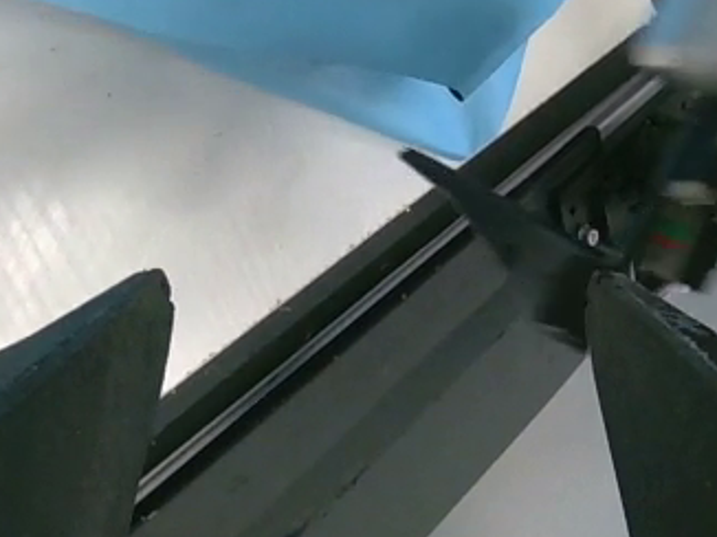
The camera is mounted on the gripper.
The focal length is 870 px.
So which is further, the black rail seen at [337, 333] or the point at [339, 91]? the black rail seen at [337, 333]
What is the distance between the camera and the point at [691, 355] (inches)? ~4.0 inches
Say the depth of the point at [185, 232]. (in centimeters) ~32.9 centimeters
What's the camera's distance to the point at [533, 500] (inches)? ~20.9 inches
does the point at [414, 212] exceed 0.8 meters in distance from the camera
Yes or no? no
